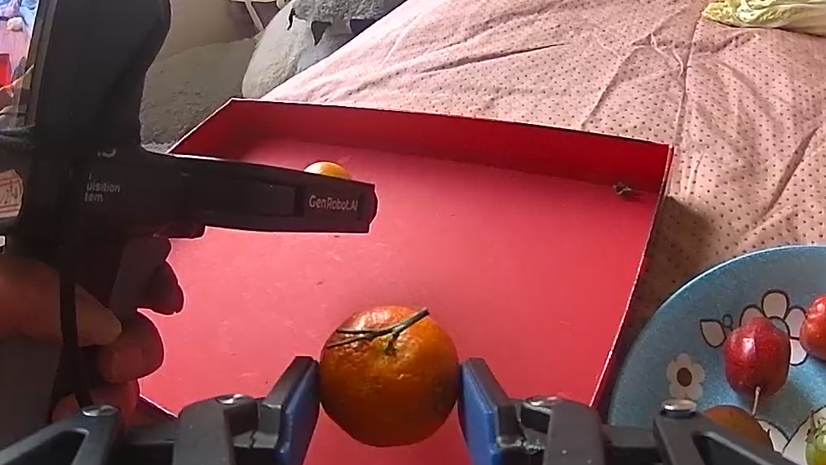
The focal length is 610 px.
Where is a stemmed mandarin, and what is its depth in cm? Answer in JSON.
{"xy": [389, 376], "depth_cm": 12.5}
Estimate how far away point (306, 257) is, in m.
0.353
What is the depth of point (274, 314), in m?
0.325
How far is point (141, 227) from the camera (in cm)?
16.3
